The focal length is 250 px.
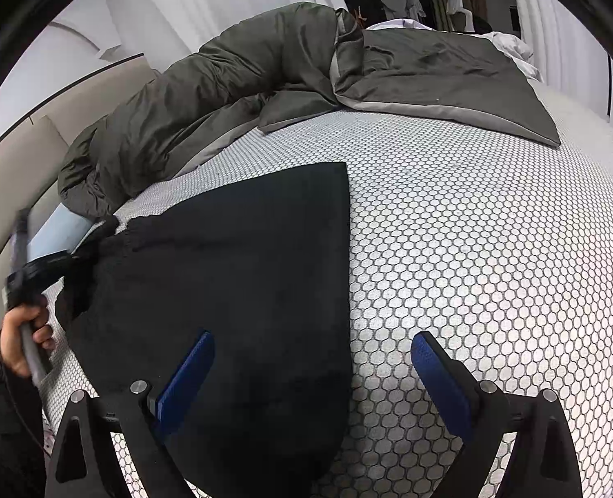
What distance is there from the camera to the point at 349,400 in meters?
0.146

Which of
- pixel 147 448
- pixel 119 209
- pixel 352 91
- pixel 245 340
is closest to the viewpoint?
pixel 147 448

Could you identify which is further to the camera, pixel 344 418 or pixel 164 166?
pixel 164 166

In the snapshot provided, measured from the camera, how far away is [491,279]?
171 mm

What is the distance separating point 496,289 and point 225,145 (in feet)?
2.278

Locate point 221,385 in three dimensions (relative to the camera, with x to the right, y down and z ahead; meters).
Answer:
(-0.065, 0.103, 0.165)

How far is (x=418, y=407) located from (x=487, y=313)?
90mm

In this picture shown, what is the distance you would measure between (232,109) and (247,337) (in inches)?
26.33

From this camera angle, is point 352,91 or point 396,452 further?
point 352,91

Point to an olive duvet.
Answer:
(220, 90)

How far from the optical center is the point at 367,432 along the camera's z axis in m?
0.129

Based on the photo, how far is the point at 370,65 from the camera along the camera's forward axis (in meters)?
0.487

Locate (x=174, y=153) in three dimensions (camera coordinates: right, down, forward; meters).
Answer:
(-0.373, -0.277, 0.616)

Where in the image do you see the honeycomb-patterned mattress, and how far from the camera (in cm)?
[485,250], 19.0 cm

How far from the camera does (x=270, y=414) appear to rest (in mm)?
146

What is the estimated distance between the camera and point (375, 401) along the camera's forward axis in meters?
0.143

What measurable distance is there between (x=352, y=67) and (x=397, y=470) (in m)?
0.661

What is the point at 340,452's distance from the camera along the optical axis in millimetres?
123

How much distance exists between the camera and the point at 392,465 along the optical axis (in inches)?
4.23
